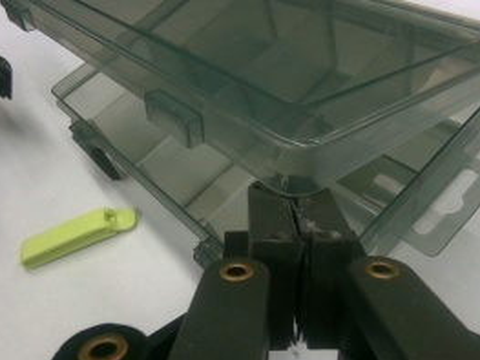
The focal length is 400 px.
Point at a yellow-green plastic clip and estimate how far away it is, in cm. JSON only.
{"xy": [103, 223], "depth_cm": 20.1}
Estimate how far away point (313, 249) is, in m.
0.080
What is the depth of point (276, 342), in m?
0.084
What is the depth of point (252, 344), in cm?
5.8
